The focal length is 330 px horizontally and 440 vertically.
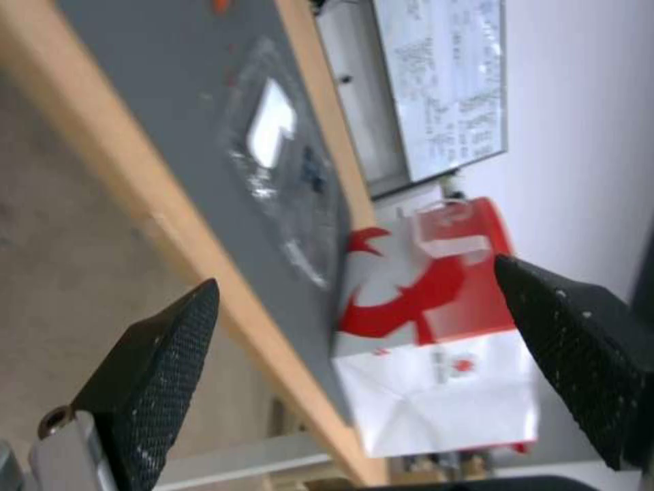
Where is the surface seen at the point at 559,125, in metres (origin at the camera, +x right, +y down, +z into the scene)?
(1.818, -0.719, 2.538)

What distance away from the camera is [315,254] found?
52.0 cm

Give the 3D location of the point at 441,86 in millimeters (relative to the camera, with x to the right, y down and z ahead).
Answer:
(877, -919, 2478)

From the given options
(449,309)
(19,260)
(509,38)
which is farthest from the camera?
(509,38)

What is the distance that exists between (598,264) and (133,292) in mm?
3781

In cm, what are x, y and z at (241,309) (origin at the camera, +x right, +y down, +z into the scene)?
(-7.9, 4.3, 31.5)

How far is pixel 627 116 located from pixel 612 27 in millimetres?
559

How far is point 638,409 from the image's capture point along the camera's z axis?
65 mm

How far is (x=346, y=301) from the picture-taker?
582 millimetres

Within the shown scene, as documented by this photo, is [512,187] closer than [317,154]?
No

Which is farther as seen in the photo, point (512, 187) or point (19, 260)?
point (512, 187)

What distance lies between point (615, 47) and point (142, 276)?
3042mm

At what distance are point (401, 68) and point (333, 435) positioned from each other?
2.39 meters

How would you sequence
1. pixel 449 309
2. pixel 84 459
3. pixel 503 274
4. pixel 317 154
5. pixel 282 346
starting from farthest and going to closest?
pixel 317 154 → pixel 449 309 → pixel 282 346 → pixel 503 274 → pixel 84 459

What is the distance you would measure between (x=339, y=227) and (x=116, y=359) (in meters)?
0.60

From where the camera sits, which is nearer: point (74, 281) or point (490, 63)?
point (74, 281)

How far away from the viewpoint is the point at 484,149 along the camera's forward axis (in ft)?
8.85

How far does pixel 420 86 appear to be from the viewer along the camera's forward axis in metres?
2.50

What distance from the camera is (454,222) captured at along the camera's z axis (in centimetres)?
56.6

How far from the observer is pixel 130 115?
230 mm

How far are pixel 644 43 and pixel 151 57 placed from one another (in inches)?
123.97

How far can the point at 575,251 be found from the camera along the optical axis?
120.03 inches

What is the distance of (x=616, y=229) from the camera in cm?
289.5
